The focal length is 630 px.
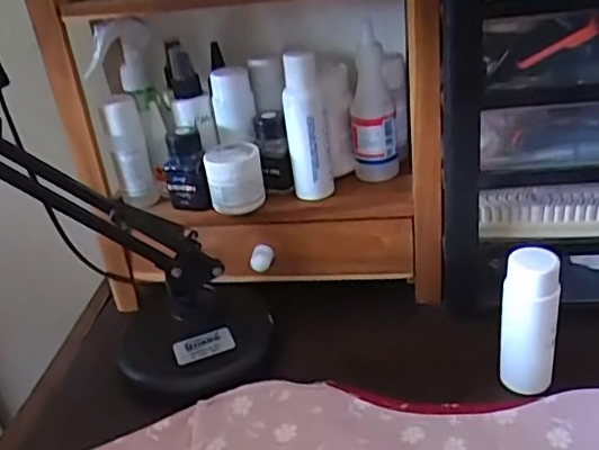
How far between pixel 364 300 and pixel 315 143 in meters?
0.16

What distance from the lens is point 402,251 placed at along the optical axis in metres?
0.58

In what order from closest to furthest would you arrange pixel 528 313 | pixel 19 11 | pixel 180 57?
pixel 528 313 < pixel 19 11 < pixel 180 57

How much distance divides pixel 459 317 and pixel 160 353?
0.28 meters

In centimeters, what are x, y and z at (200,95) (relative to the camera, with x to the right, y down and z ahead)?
(-9.3, -12.3, 59.5)

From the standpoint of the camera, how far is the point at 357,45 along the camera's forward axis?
0.58 metres

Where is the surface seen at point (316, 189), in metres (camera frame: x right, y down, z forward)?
(0.016, -0.032, 0.563)

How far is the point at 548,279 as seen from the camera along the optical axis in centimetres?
43.7

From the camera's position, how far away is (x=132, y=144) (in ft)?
1.89

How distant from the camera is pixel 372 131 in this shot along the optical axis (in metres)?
0.56

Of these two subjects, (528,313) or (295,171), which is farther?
(295,171)

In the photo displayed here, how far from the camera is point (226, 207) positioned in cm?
57.0

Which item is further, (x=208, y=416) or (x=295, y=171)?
(x=295, y=171)

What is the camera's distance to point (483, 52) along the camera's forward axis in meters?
0.49

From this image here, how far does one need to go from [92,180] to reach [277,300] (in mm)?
206

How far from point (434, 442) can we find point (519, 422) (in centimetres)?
6.6

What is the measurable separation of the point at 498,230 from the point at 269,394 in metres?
0.24

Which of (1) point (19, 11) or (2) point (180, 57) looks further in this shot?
(2) point (180, 57)

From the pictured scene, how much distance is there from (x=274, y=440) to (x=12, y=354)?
21.06 inches

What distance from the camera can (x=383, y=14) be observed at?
497 mm

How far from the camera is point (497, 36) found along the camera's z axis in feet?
1.57

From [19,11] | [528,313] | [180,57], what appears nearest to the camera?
[528,313]

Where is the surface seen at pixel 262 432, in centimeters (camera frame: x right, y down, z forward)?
(-2.8, 15.9, 48.3)
